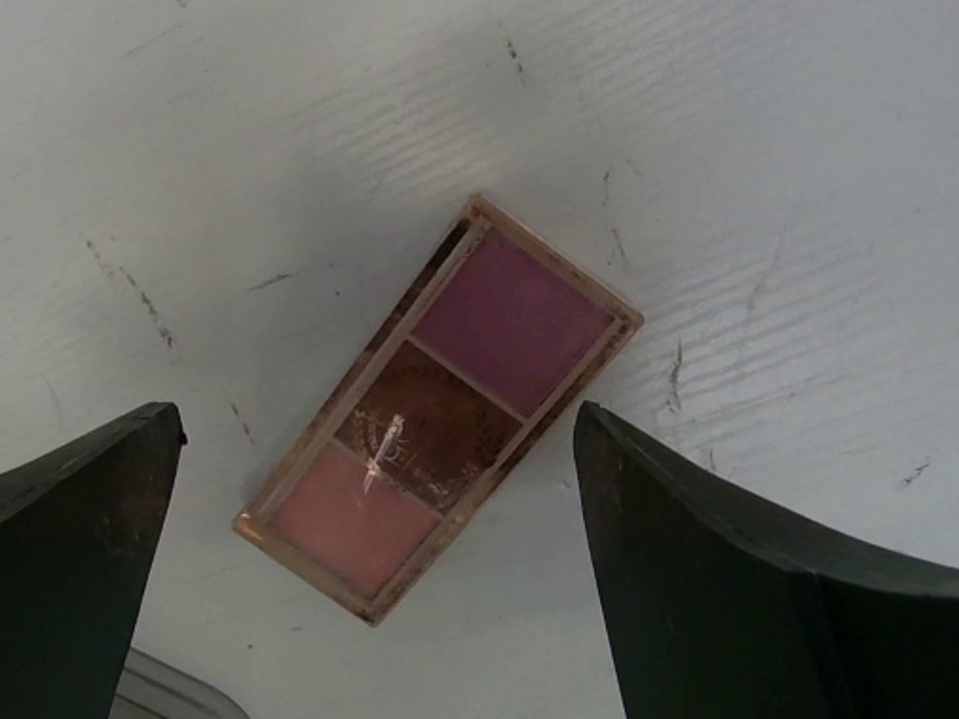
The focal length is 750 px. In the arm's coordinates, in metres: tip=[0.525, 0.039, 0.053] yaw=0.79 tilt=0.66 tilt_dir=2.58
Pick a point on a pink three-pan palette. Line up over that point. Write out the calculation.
Pink three-pan palette: pixel (435, 408)
Where the gripper would land: (402, 382)
Error right in the picture ≈ 0.008 m
Error up in the picture ≈ -0.006 m
Picture right, in the arm's axes = (cos(yaw), sin(yaw)) = (cos(0.79), sin(0.79)) = (0.704, 0.710)
Picture up, in the arm's axes = (-sin(yaw), cos(yaw)) = (-0.710, 0.704)
Move = error right × picture right + error up × picture up = 0.008 × (0.704, 0.710) + (-0.006) × (-0.710, 0.704) = (0.010, 0.001) m
New position = tip + move = (0.525, 0.039) + (0.010, 0.001) = (0.535, 0.040) m
Length of the move = √(0.010² + 0.001²) = 0.010 m
Lined up before moving (within 0.02 m)? 0.010 < 0.02, so yes
